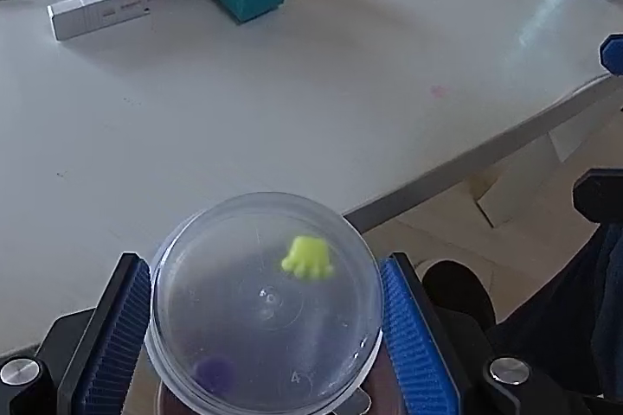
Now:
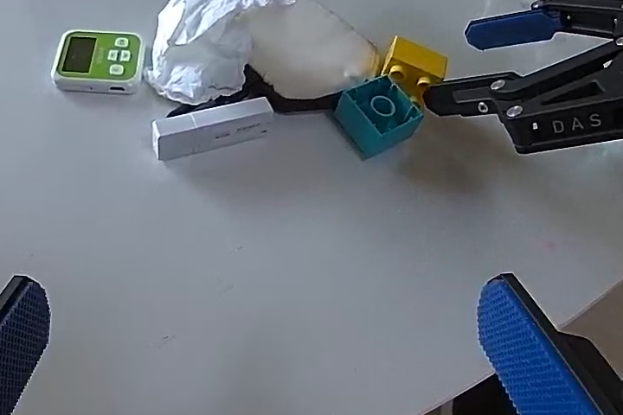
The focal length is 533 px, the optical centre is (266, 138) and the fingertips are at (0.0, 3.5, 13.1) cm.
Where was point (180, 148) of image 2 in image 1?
[73, 27]
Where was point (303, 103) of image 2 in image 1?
out of view
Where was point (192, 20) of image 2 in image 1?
out of view
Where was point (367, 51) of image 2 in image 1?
out of view
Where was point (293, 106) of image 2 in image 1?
out of view
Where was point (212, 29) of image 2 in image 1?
out of view
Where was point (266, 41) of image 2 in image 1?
out of view
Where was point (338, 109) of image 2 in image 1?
out of view
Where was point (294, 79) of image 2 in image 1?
out of view
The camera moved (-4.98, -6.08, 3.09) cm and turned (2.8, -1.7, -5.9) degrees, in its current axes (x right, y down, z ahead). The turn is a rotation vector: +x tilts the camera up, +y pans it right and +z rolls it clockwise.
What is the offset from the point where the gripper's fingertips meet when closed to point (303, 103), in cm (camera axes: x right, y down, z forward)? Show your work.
Match in image 1: out of view, so can't triangulate
Depth by eye ≈ 26.9 cm
Right of the camera = (x - centre x) · depth / focal length = (303 - 266) · 26.9 / 533 = 1.9 cm
Down from the camera = (y - centre y) · depth / focal length = (103 - 138) · 26.9 / 533 = -1.8 cm
Offset = (right, down, depth) - fingertips = (1.9, -1.8, 26.9) - (0.0, 3.5, 13.1) = (1.9, -5.3, 13.8) cm
Between the fingers? no
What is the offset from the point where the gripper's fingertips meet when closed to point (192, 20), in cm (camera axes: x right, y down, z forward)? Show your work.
Match in image 1: out of view, so can't triangulate
Depth by eye ≈ 23.6 cm
Right of the camera ≈ -3.3 cm
Down from the camera ≈ -5.4 cm
Offset = (right, down, depth) - fingertips = (-3.3, -5.4, 23.6) - (0.0, 3.5, 13.1) = (-3.3, -8.9, 10.5) cm
Between the fingers? no
